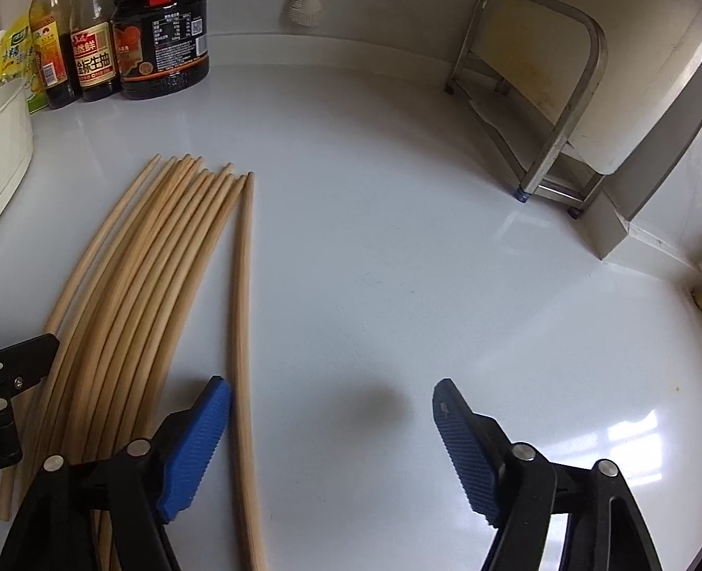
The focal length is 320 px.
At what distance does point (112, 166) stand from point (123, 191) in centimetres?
4.0

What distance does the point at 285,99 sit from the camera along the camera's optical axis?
0.832 feet

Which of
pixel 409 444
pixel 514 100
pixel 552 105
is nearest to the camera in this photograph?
pixel 409 444

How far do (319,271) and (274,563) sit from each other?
0.425 feet

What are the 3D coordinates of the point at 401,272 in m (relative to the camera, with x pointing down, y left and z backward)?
(-0.007, -0.026, -0.164)

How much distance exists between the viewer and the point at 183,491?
2.44 inches

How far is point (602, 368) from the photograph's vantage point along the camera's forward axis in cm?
15.8

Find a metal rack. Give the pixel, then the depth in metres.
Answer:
(539, 98), 0.196 metres

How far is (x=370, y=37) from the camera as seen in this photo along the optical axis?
0.30 metres

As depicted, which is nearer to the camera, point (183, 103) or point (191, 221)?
point (191, 221)

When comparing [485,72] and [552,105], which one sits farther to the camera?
[485,72]

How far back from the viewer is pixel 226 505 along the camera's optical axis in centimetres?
9.1

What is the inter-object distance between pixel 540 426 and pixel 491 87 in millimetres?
397

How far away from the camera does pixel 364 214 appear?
0.18 meters

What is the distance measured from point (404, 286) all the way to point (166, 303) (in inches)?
4.44

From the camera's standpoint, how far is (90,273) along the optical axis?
0.422 ft

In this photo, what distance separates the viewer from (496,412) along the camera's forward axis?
13.1cm

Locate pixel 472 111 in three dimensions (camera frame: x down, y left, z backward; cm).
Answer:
(-17.7, -12.5, -27.7)
